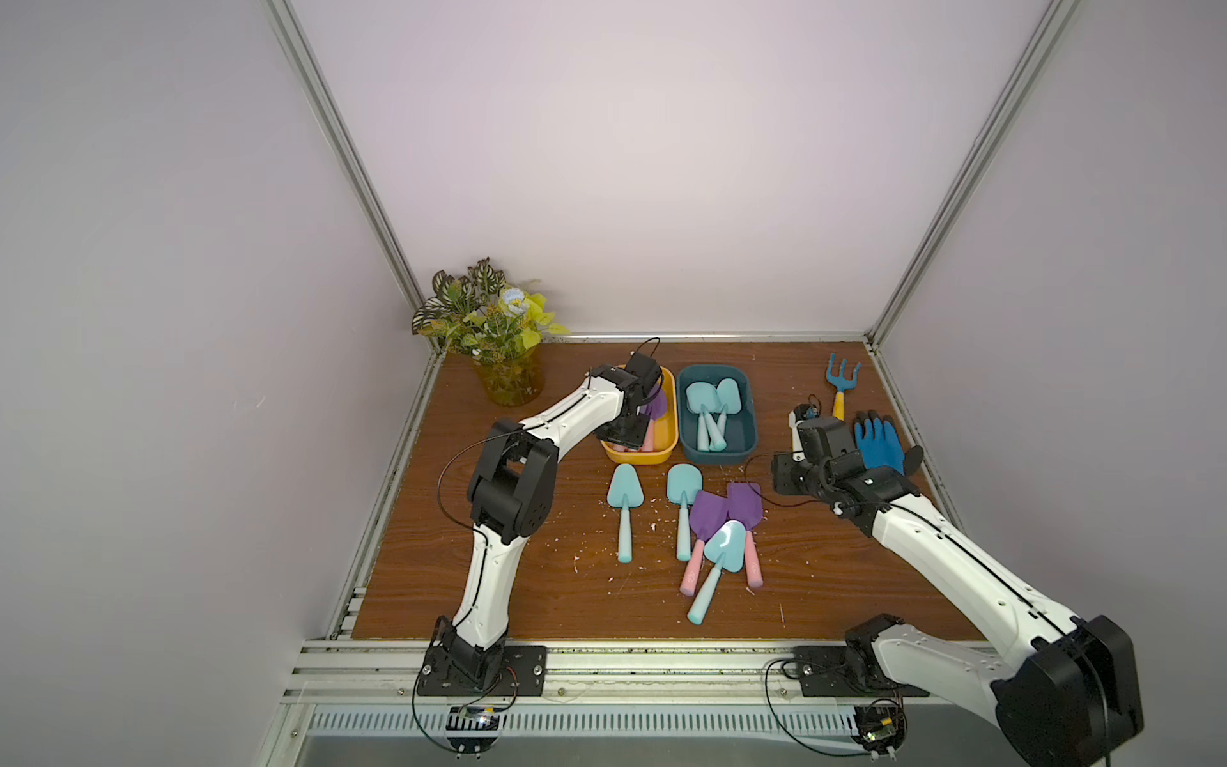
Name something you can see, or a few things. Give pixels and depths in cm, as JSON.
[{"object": "teal shovel eleventh", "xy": [728, 390], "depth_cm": 108.9}, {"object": "dark teal storage box", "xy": [742, 434], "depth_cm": 102.7}, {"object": "potted green plant vase", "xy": [502, 328], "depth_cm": 99.0}, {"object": "aluminium front rail", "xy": [609, 674], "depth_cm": 76.5}]
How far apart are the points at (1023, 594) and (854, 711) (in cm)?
41.7
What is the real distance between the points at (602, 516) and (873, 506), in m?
0.521
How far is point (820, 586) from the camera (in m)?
0.839
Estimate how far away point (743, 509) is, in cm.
90.9
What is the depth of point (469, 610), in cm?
62.8
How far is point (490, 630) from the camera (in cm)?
63.8
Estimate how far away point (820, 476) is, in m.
0.656
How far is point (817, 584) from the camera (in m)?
0.841
